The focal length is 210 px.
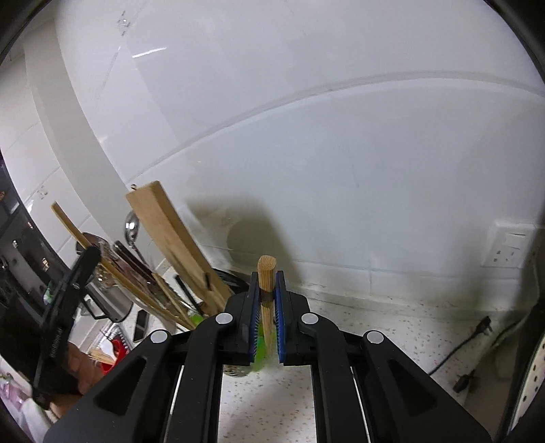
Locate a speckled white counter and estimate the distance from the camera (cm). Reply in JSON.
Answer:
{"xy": [358, 327], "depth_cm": 38.9}

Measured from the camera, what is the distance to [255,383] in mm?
373

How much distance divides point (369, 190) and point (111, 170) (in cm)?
91.2

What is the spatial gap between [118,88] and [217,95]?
34.4 cm

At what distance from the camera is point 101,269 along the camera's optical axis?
30.5cm

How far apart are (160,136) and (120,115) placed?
7.88 inches

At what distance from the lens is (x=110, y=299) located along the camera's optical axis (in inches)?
28.10

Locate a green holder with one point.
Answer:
(261,351)

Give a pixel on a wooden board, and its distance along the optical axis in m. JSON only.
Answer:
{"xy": [174, 239], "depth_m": 0.295}

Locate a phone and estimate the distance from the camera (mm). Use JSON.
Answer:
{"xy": [140, 325], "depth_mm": 657}

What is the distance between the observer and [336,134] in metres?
0.216

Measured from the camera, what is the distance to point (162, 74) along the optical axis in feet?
0.840

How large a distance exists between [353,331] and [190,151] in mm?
498

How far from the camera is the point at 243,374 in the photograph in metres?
0.330

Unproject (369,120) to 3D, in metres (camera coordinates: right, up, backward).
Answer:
(0.107, 0.114, -0.184)

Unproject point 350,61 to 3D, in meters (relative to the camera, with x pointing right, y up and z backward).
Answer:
(0.081, 0.164, -0.147)

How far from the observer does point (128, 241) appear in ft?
1.438

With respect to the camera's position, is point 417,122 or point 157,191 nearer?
point 417,122

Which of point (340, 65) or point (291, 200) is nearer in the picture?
point (340, 65)

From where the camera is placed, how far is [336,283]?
0.427 m

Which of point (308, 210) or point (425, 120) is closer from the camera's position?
point (425, 120)

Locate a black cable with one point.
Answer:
(482,326)
